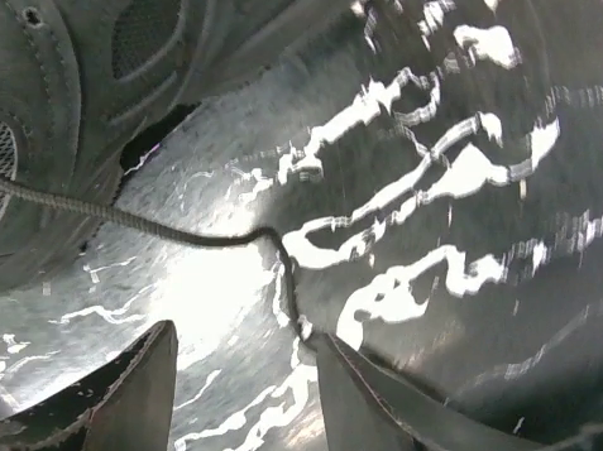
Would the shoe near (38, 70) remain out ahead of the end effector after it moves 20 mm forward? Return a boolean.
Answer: true
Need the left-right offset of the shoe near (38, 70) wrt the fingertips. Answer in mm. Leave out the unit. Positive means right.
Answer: -49
